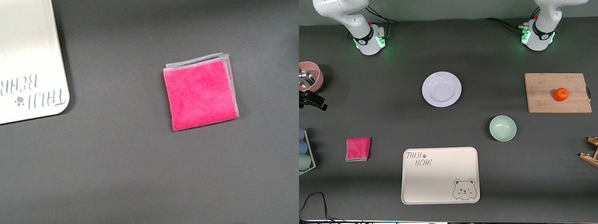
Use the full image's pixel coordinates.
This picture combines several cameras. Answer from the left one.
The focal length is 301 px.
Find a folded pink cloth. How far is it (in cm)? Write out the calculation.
Position in the image: (201, 92)
Edge pixels: (168, 98), (233, 85)
Size in the image = √((233 − 168)² + (98 − 85)²) = 66 px
Real size ≈ 11.7 cm
Depth = focal length × real size ÷ size in the image = 301 × 11.7 ÷ 66 = 53.4 cm
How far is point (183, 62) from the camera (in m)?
0.548
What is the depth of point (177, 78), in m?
0.538
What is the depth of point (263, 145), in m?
0.551
